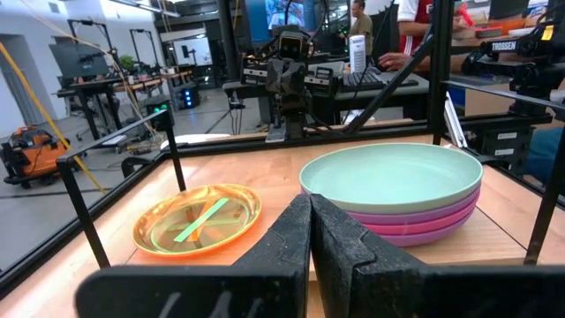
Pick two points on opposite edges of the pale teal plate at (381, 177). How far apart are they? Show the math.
Real size ~ 19.4 cm
Edge pixels: (300, 178), (480, 178)
Size in the image = 480 - 300 = 180 px
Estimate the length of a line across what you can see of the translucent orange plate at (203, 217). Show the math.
Real size ~ 15.5 cm
Edge pixels: (135, 243), (259, 198)
Size in the image = sqrt((259 - 135)**2 + (243 - 198)**2) = 132 px
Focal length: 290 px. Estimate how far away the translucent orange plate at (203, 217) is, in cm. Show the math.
Depth = focal length * real size / size in the image = 290 * 15.5 / 132 = 34.1 cm
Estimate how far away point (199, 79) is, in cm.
447.0
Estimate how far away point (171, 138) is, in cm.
43.7
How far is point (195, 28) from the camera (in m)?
4.34
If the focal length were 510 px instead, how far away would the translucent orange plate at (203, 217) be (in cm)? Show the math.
Depth = focal length * real size / size in the image = 510 * 15.5 / 132 = 59.9 cm
